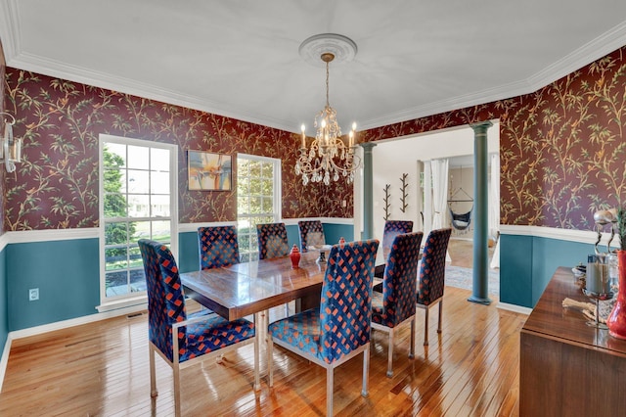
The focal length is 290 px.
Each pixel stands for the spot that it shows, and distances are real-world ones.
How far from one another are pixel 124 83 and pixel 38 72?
2.32ft

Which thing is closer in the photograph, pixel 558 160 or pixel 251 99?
pixel 558 160

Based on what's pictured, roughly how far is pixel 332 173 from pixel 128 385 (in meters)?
4.23

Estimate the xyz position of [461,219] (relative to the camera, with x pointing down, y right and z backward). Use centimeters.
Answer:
(34, 441, -873)

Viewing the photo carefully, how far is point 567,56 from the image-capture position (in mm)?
2746

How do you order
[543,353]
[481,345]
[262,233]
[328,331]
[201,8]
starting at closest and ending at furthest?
1. [543,353]
2. [328,331]
3. [201,8]
4. [481,345]
5. [262,233]

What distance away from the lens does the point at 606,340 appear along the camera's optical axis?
1164mm

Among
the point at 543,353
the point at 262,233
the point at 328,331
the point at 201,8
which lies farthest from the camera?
the point at 262,233

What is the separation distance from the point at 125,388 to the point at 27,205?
6.77 ft

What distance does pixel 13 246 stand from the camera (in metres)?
2.74

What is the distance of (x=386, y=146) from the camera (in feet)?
25.9

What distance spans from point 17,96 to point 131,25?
1.52 meters

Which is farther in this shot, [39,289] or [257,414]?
[39,289]

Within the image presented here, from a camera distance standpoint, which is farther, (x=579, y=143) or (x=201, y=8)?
(x=579, y=143)

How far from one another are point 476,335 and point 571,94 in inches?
101

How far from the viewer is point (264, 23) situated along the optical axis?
87.7 inches

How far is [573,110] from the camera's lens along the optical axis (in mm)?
2916

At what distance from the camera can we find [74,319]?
3.06m

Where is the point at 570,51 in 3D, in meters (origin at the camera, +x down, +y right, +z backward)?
(-1.43, 2.35, -2.67)

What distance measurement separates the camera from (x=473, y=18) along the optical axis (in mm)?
2152

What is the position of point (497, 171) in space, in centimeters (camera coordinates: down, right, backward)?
(-76, 381, -605)

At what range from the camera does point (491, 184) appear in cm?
633

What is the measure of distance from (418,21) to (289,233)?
11.9 ft
